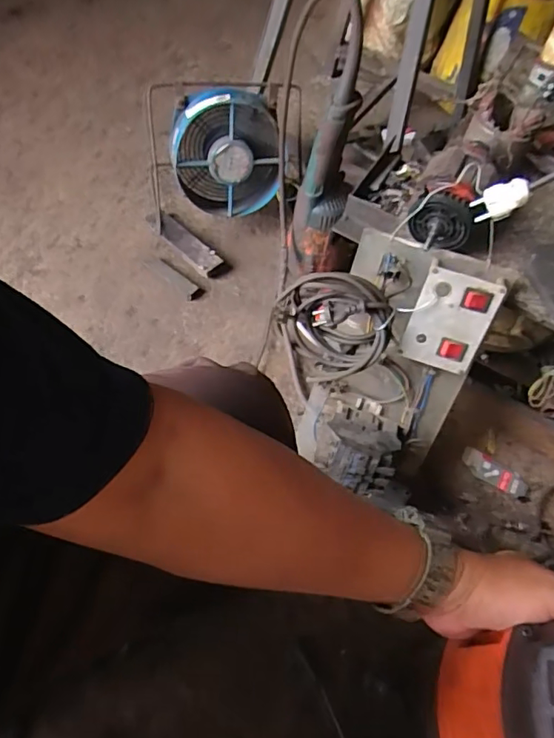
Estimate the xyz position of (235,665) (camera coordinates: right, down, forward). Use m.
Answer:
(-0.056, 0.394, 0.705)

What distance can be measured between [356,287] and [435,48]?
3.118ft

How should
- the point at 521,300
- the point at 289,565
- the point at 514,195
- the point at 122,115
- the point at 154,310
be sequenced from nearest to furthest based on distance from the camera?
1. the point at 289,565
2. the point at 514,195
3. the point at 521,300
4. the point at 154,310
5. the point at 122,115

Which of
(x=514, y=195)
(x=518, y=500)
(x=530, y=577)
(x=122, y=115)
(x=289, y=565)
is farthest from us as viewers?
(x=122, y=115)

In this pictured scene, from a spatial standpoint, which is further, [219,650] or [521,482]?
[521,482]

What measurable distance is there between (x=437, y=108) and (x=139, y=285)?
2.779 ft

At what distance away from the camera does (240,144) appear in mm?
925

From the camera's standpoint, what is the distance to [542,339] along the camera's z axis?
810 millimetres

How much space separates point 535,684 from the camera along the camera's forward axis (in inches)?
12.62

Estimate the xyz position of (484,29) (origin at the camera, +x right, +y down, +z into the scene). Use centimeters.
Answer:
(42.2, -69.3, 113.9)

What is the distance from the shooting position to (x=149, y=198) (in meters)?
1.087

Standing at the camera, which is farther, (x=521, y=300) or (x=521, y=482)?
(x=521, y=482)

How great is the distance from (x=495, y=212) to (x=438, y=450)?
42.0 cm

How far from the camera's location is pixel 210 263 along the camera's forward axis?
0.999m

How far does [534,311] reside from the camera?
66.9 centimetres

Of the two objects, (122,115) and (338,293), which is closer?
(338,293)

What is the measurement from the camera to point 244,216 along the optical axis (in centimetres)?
107.1

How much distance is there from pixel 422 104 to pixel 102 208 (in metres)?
0.787

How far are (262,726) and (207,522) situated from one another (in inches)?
21.30

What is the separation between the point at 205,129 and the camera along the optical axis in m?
0.984

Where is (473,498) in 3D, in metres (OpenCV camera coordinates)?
(0.309, 0.205, 0.860)

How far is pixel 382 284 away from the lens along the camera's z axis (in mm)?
682

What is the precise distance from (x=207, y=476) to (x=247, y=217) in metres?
0.872
